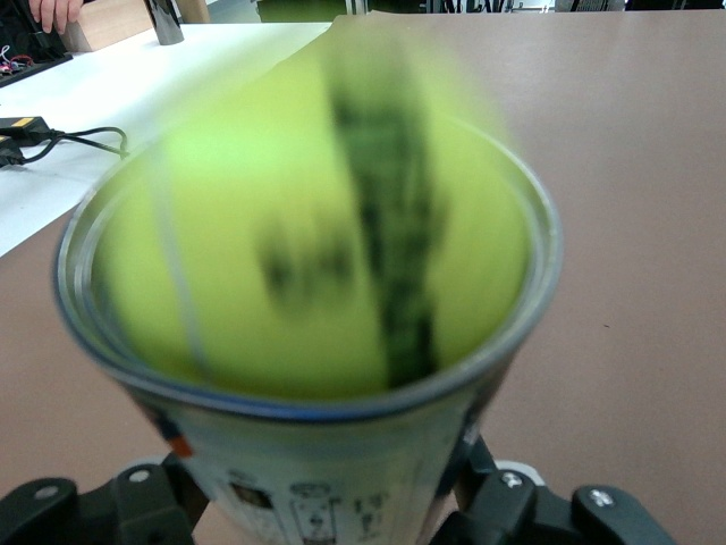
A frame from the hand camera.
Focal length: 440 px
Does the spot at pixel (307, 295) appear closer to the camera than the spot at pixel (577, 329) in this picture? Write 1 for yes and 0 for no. 1
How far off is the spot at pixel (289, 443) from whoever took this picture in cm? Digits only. 7.7
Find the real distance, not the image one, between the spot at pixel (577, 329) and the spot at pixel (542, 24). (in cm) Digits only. 82.3
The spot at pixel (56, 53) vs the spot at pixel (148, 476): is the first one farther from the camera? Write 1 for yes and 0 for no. 1
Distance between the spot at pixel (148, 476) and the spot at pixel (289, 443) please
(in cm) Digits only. 5.6
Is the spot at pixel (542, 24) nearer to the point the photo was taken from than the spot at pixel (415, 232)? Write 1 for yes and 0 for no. 0
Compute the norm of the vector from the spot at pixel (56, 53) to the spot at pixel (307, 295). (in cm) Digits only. 145.6
